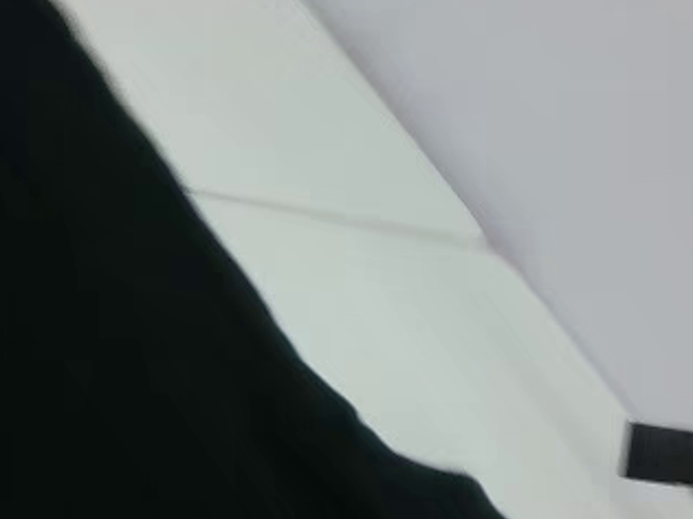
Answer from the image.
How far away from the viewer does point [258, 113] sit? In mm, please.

Around 760 mm.

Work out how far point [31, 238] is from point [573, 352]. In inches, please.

Around 21.3 in.

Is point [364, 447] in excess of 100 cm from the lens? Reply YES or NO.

NO.

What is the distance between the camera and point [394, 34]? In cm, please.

Around 102.9 cm.

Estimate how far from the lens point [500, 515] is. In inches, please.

Around 25.0 in.

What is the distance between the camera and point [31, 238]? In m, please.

Around 0.467 m.

